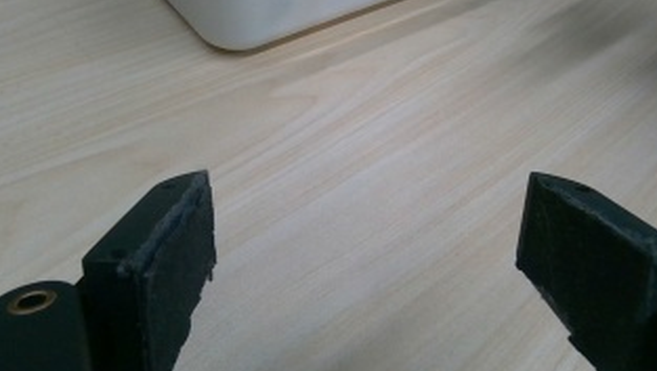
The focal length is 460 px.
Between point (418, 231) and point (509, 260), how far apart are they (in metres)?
0.04

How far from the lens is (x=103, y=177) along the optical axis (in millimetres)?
185

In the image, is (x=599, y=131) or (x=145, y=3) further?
(x=145, y=3)

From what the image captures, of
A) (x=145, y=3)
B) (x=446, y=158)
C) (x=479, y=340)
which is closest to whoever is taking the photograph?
(x=479, y=340)

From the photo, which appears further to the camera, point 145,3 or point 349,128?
point 145,3

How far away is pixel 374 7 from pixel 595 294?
0.24m

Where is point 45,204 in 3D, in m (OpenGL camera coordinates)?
(-0.110, -0.007, -0.175)

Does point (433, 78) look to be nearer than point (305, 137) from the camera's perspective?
No

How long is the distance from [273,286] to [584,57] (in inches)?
9.22

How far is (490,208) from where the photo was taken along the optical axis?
19.7cm

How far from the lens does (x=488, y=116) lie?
0.762ft

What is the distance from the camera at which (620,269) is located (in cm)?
7.3

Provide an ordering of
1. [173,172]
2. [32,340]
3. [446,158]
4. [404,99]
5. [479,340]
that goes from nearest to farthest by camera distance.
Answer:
1. [32,340]
2. [479,340]
3. [173,172]
4. [446,158]
5. [404,99]

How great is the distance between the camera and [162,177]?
18.8 cm

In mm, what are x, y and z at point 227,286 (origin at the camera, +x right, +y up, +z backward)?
(-36, -36, -164)

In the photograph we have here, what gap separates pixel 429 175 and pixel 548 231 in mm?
115

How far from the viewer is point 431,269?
0.581ft

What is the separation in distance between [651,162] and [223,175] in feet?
0.68

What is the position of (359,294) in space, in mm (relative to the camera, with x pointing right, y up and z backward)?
(11, -40, -168)

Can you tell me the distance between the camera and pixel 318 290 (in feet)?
0.55

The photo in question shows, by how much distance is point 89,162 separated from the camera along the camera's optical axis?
0.620 ft

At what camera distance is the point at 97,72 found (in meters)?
0.22

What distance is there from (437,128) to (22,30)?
22.0 centimetres
